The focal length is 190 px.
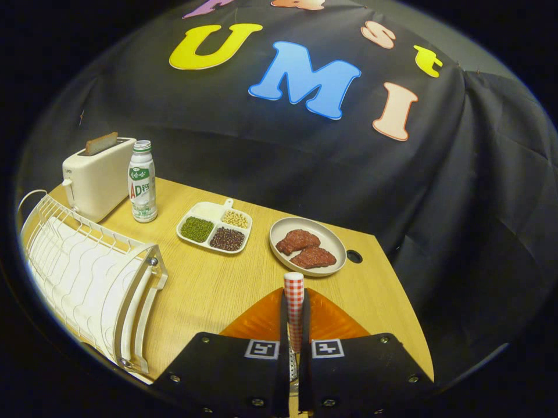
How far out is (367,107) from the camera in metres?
0.539

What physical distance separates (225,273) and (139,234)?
20.9cm

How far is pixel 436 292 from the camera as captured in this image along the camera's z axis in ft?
1.760

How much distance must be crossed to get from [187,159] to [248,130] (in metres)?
0.247

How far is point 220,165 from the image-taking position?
63.8 cm

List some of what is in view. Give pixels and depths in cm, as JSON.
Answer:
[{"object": "wooden table", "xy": [200, 284], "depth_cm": 28.0}, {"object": "orange plate", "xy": [261, 325], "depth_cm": 8.3}, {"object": "spoon", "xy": [294, 302], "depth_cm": 11.4}]

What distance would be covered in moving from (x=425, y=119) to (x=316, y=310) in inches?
34.56

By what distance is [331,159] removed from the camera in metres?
0.642

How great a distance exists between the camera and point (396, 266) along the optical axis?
74.1 cm

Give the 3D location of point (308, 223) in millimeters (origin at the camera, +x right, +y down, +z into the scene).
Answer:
(82, 46, 516)

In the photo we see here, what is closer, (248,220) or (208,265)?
(208,265)

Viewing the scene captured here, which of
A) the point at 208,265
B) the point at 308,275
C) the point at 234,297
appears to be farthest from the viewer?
the point at 308,275

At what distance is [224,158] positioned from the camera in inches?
24.60

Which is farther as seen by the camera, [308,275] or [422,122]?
[422,122]

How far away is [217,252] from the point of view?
14.29 inches

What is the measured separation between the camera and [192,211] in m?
0.419

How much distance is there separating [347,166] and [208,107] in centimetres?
54.9

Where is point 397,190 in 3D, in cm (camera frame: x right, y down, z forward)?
(49.0, -9.3, 67.7)
